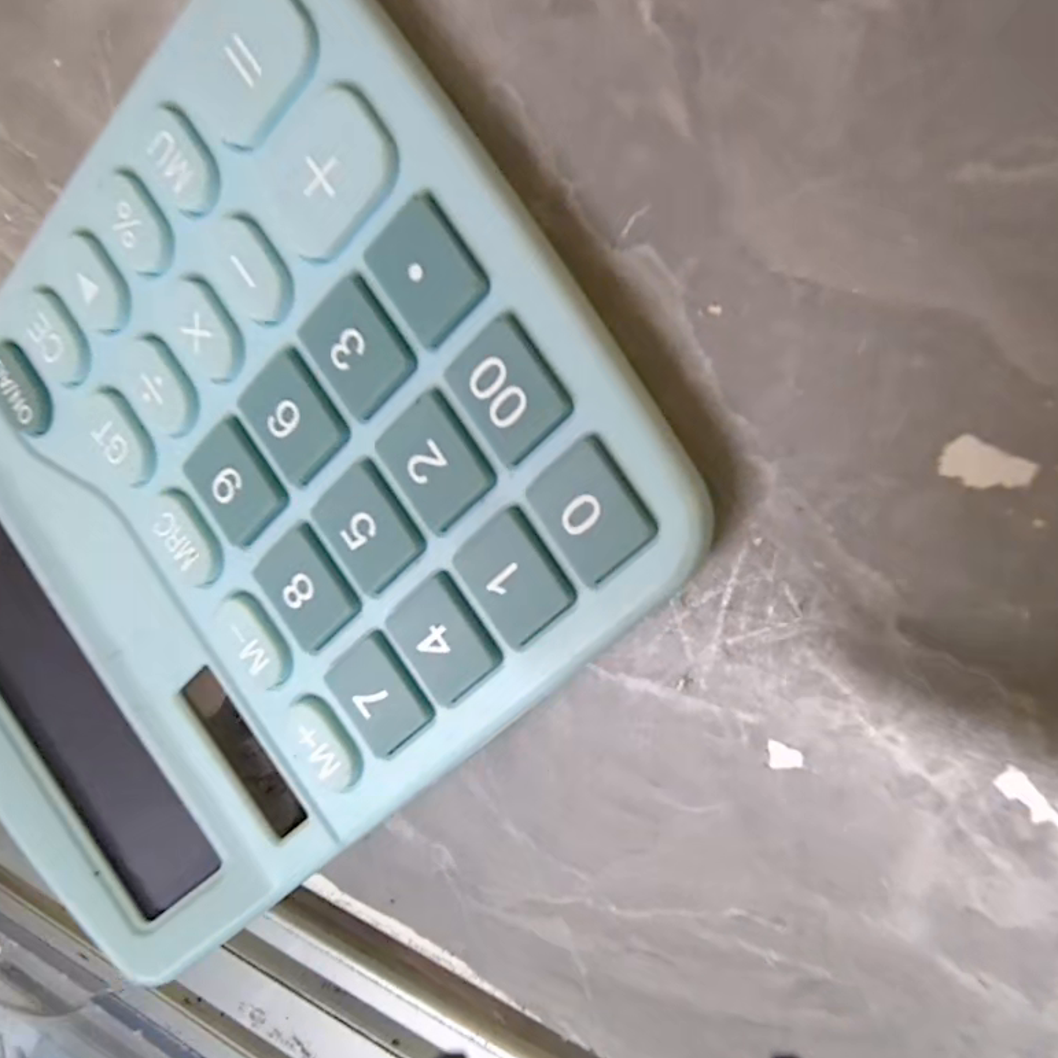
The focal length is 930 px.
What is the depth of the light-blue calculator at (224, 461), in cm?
16.7
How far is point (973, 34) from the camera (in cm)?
11.9
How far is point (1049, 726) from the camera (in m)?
0.136
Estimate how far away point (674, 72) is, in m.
0.137
